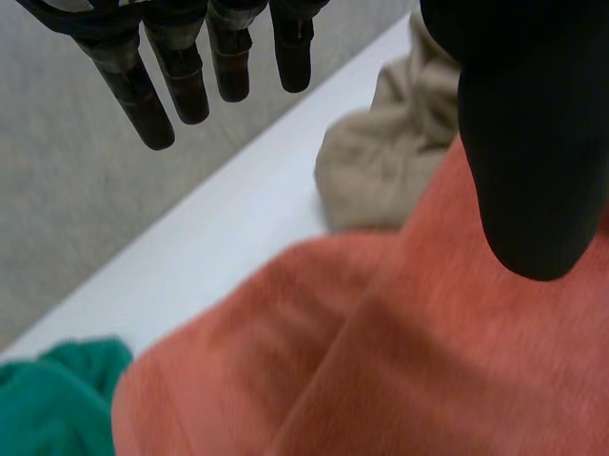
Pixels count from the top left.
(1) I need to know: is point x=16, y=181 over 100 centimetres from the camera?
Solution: no
